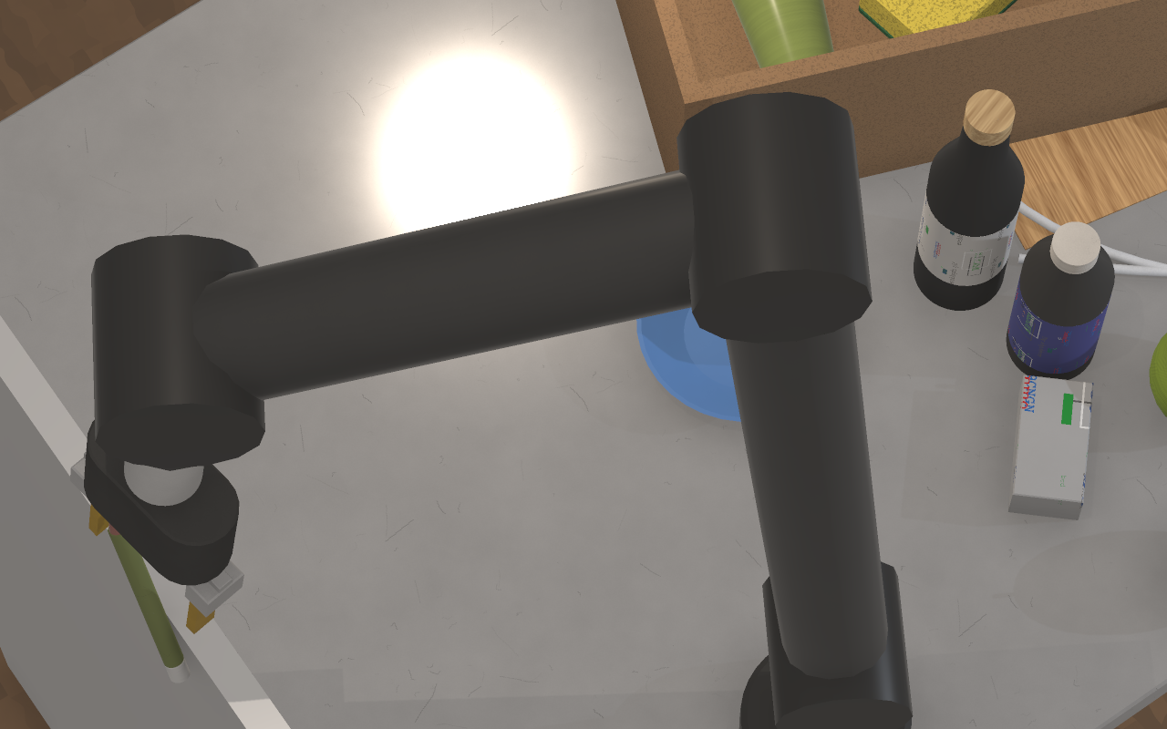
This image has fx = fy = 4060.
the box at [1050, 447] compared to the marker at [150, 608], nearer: the marker
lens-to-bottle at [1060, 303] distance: 2.5 m
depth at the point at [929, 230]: 2.6 m
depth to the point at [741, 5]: 2.7 m
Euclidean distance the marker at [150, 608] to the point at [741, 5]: 0.7 m
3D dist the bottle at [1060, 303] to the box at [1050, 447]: 0.1 m
